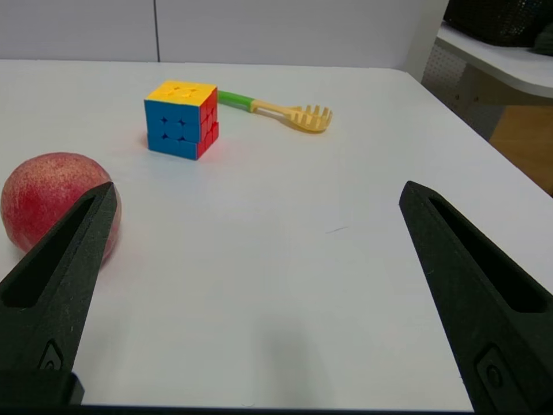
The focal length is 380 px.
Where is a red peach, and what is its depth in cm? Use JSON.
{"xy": [52, 198], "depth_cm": 21.5}
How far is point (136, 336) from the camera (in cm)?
21.1
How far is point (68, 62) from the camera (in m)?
0.60
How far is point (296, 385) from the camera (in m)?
0.19
